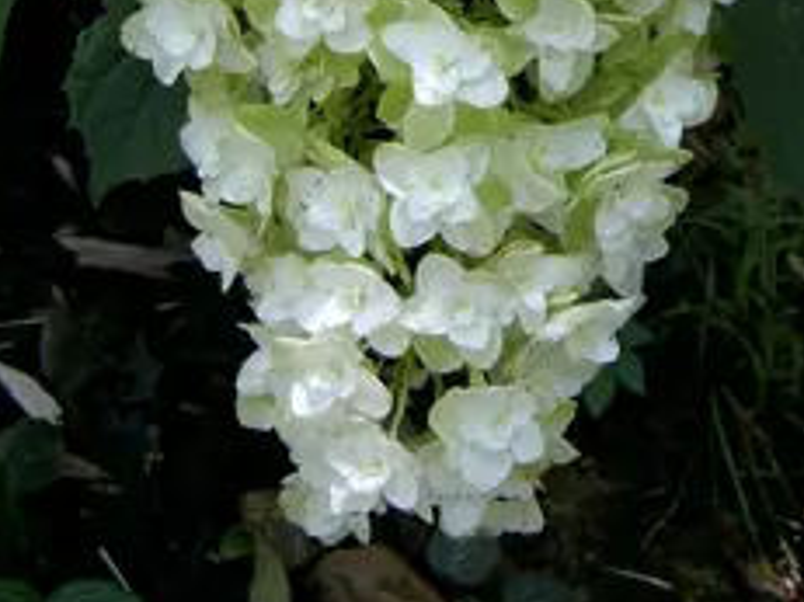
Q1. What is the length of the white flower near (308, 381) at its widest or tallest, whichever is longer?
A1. Somewhere around 0.029 m.

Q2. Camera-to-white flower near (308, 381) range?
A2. Roughly 0.702 m from the viewpoint.

